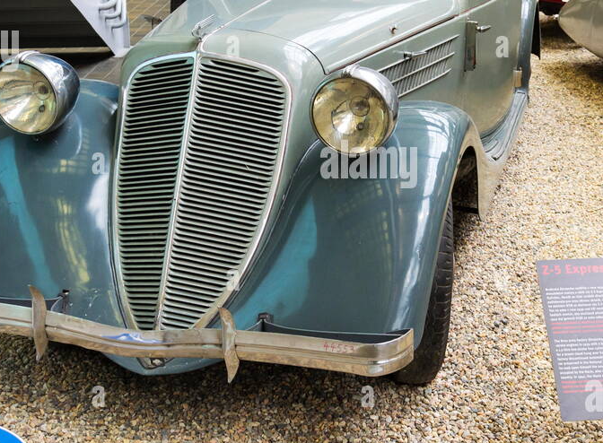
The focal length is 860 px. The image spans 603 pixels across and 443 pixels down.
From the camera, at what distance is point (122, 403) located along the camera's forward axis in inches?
115

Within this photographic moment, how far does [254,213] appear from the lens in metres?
2.71

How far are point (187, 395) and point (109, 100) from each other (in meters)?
1.14

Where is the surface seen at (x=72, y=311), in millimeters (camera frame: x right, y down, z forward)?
(-693, 273, 2683)

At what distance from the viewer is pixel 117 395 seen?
296 cm

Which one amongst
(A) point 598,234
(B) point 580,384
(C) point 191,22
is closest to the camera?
(B) point 580,384

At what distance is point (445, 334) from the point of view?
9.17 feet

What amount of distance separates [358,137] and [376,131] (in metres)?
0.06

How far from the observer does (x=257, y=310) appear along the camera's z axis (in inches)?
101

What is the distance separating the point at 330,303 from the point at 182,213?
584mm

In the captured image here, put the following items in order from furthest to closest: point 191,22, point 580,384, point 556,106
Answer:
point 556,106 > point 191,22 > point 580,384

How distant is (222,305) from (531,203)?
232 centimetres

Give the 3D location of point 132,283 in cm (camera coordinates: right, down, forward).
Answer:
(-52, 19, 273)

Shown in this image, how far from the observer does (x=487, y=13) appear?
13.2 ft

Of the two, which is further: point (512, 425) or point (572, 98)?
point (572, 98)

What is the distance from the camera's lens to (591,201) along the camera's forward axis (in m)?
4.40

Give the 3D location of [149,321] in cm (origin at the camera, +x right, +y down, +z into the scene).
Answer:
(-46, 30, 266)

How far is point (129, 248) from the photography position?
2.79 metres

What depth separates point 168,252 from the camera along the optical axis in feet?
8.87

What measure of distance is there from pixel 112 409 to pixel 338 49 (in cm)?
144

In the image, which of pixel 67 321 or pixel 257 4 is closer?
pixel 67 321

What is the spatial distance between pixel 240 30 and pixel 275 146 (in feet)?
1.67
